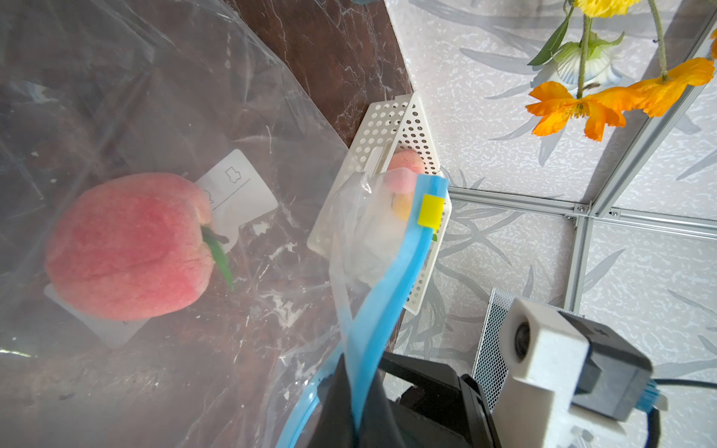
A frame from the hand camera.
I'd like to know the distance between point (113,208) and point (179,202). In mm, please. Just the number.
41
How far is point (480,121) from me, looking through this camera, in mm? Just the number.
576
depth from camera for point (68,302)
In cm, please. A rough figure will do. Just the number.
17
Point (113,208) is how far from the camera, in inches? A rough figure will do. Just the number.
7
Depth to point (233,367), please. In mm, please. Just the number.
285
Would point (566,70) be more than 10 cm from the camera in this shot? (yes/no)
Yes.
